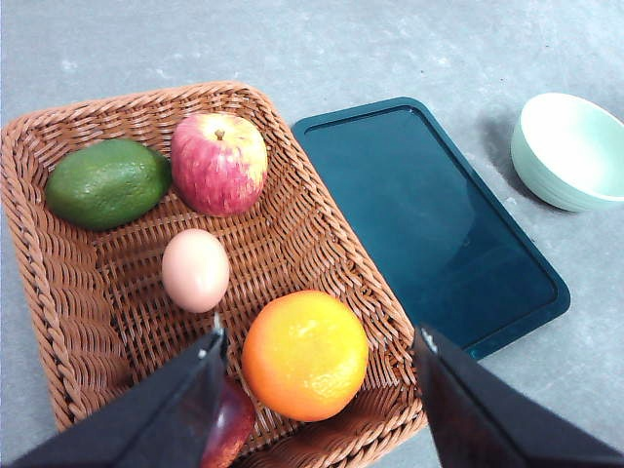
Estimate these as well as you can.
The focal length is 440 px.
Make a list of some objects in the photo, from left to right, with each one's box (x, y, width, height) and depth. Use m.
1. brown wicker basket: [2, 82, 423, 385]; 0.288 m
2. green avocado: [45, 139, 127, 92]; 0.296 m
3. pink egg: [162, 229, 68, 84]; 0.288 m
4. red apple: [171, 113, 96, 103]; 0.303 m
5. red apple: [200, 377, 55, 91]; 0.233 m
6. orange fruit: [242, 291, 126, 130]; 0.252 m
7. dark teal tray: [293, 98, 276, 261]; 0.393 m
8. light green bowl: [511, 93, 113, 119]; 0.516 m

